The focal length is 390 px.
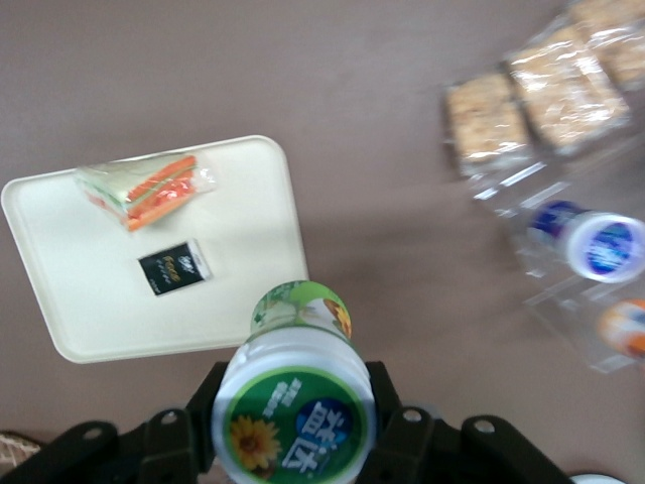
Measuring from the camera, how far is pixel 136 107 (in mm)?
468

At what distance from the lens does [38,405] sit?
1.951ft

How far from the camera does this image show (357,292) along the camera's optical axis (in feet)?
1.663

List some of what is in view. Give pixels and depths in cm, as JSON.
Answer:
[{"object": "green gum", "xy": [296, 408], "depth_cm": 12.0}]

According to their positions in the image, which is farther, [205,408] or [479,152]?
[479,152]

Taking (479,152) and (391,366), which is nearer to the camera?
(479,152)

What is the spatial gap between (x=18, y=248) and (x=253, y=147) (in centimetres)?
36.0

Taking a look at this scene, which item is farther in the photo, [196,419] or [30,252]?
[30,252]

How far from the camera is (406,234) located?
48.3cm

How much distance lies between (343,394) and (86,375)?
601mm

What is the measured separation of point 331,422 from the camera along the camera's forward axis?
0.122m

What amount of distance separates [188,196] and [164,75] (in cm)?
14.5

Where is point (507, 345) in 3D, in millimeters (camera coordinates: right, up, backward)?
(238, -136, -509)

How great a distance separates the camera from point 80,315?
0.544m

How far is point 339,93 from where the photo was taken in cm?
44.7

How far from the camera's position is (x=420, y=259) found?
1.604ft

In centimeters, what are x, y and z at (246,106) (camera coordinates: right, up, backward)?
(-9.5, 16.1, -45.8)

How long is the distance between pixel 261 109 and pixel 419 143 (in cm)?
19.0
